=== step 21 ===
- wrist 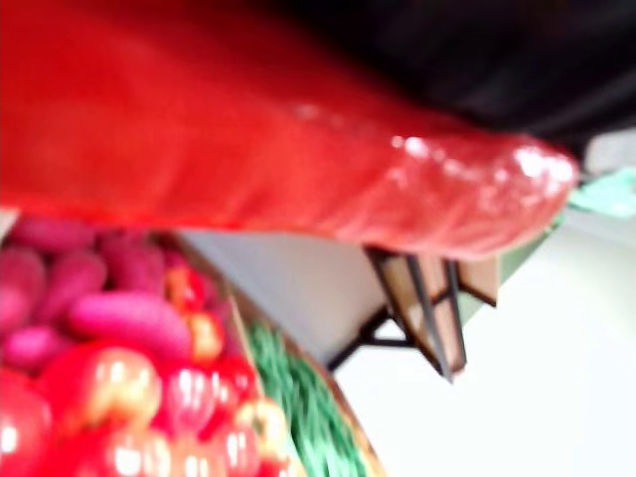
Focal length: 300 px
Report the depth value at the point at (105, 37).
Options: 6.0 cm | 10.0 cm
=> 10.0 cm
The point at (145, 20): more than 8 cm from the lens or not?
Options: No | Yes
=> Yes
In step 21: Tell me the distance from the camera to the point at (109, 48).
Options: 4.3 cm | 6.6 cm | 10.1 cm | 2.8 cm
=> 10.1 cm
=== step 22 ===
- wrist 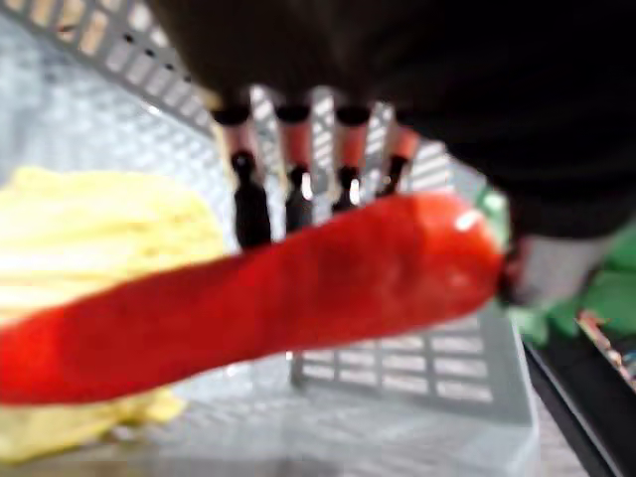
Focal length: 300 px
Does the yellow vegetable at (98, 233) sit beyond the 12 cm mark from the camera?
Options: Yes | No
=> Yes
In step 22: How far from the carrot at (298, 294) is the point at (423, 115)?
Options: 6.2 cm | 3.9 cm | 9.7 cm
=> 6.2 cm
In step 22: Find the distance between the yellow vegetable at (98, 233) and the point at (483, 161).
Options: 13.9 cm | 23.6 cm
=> 23.6 cm
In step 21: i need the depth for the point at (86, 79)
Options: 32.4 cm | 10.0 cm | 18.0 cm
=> 10.0 cm
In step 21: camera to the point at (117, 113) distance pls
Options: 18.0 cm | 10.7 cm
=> 10.7 cm
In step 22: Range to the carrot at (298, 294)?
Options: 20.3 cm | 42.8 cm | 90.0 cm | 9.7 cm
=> 9.7 cm
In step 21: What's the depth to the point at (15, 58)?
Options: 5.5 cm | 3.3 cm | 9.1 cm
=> 9.1 cm
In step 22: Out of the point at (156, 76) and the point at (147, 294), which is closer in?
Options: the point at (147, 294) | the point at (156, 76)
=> the point at (147, 294)
